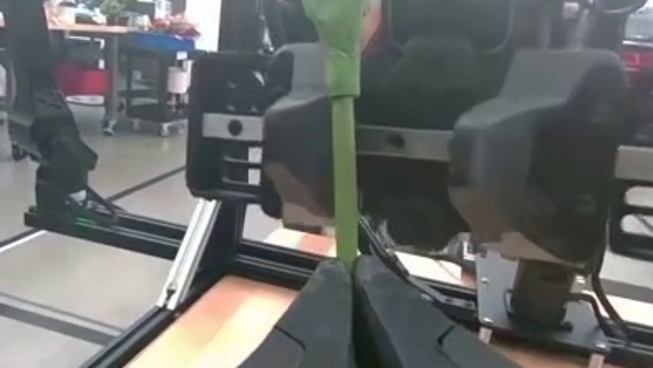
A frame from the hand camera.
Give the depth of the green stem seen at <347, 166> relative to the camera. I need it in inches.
4.7 inches
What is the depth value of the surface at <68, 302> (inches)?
77.4 inches
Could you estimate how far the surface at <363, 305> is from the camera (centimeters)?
8.6 centimeters
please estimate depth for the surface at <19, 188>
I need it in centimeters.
310.7 centimeters
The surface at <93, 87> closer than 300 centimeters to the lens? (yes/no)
No
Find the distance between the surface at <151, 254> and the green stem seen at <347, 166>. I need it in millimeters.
561 millimeters
